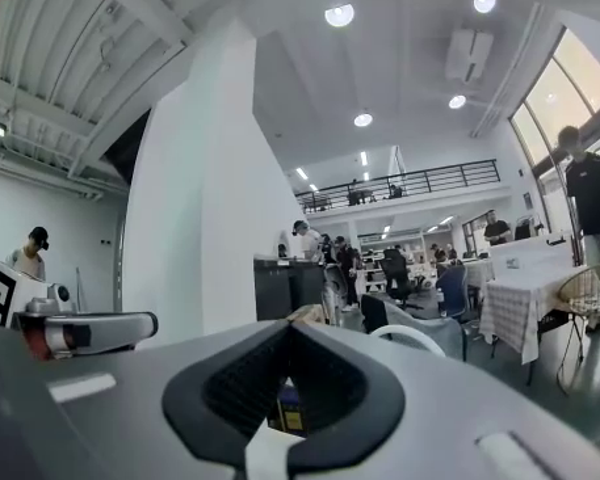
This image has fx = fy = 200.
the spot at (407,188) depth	5577 mm
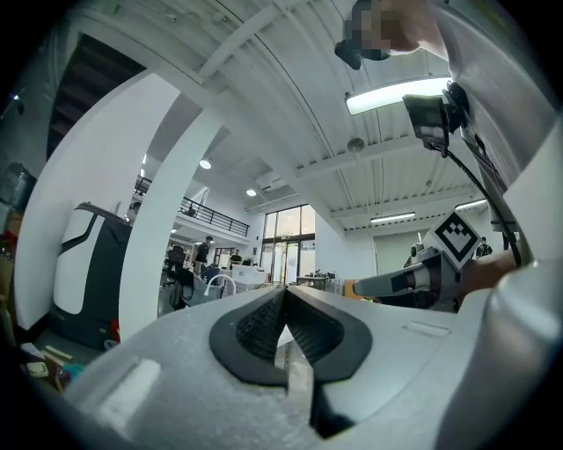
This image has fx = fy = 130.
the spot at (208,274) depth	2196 mm
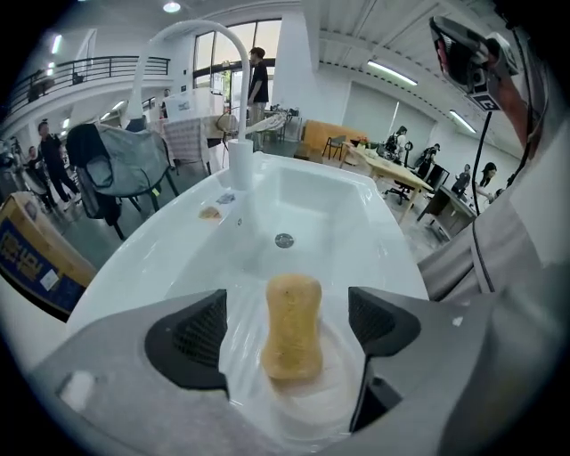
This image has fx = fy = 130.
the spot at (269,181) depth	435 mm
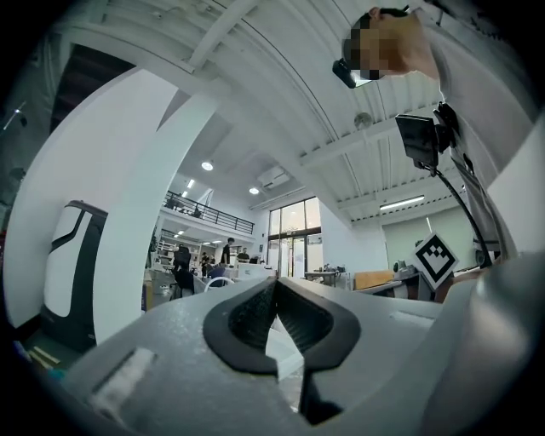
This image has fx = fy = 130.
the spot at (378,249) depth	3721 mm
